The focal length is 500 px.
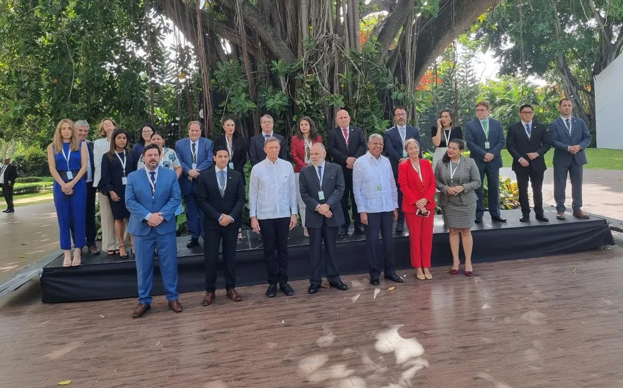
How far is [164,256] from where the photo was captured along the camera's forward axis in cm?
428

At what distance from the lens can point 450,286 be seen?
15.1 ft

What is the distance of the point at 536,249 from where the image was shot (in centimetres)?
554

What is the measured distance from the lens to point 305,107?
253 inches

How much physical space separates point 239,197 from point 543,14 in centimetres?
1533

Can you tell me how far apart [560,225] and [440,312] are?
8.00 ft

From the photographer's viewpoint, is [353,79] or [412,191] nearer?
[412,191]

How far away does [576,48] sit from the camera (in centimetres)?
1728

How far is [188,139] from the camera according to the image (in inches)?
206

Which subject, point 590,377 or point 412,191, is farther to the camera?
point 412,191

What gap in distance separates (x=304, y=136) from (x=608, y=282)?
3123mm

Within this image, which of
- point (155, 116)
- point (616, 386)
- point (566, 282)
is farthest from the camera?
point (155, 116)

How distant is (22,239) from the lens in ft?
29.9

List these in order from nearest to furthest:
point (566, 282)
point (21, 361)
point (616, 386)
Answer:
point (616, 386), point (21, 361), point (566, 282)

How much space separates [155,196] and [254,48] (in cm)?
345

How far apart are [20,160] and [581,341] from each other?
28.8m

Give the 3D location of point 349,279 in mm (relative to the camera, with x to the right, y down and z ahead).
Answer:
(378, 859, 5059)

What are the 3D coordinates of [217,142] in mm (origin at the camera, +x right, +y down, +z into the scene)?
(-998, -541, 5344)

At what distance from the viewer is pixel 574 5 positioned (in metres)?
14.5

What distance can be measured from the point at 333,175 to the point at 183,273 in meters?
1.76

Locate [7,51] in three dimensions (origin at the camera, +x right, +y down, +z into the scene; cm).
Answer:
(-481, -224, 797)

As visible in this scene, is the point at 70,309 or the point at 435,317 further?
the point at 70,309

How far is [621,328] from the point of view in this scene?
338cm
